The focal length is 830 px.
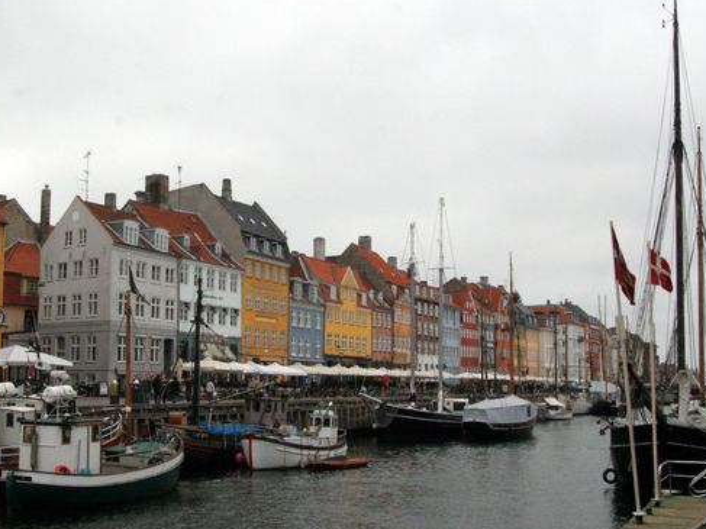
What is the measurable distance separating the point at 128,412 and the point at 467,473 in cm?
1587

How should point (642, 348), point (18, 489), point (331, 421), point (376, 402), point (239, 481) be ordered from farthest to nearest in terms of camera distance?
point (376, 402) → point (642, 348) → point (331, 421) → point (239, 481) → point (18, 489)

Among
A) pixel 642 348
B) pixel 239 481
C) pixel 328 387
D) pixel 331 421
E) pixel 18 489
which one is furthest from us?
pixel 328 387

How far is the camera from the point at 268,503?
27594 mm

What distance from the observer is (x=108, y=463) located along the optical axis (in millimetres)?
28104

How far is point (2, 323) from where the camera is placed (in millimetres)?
44160

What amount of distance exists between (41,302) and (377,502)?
3829 cm

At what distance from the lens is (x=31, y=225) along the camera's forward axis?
64.0 m

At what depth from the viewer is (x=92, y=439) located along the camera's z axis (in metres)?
25.9

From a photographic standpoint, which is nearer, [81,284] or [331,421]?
[331,421]

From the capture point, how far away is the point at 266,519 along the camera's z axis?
24.7 metres

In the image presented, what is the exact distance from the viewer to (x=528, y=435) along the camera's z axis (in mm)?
63262

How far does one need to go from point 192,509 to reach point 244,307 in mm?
44901

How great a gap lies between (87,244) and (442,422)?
2749 centimetres

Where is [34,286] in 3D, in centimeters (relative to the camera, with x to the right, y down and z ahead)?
(-2338, 157, 5931)

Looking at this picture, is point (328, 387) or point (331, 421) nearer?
point (331, 421)

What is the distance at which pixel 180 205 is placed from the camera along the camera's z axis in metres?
74.0

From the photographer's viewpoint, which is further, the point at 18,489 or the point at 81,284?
the point at 81,284

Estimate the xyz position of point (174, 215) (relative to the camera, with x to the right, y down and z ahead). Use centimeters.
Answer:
(-1481, -409, 6823)

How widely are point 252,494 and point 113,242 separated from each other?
1199 inches

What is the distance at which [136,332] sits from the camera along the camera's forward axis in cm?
5661

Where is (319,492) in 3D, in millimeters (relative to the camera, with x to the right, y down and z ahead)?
(-1249, 8536, 30634)

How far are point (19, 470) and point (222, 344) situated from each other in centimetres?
3923
